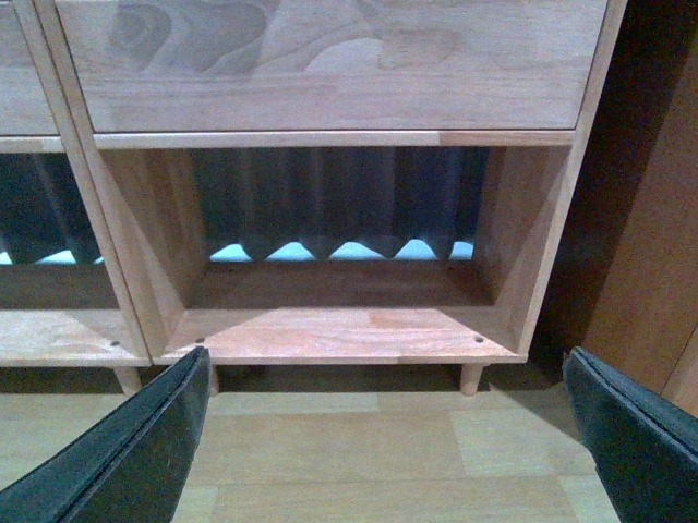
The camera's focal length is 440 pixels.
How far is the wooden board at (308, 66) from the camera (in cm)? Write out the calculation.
Real size: about 53.5 cm
Edge pixels: (75, 66), (589, 66)
Apparent size = 589 - 75 = 514 px
Distance from the camera = focal length * real size / apparent size = 440 * 53.5 / 514 = 45.8 cm
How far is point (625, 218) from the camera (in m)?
0.598
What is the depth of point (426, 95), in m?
0.463
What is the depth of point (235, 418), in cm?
75.4
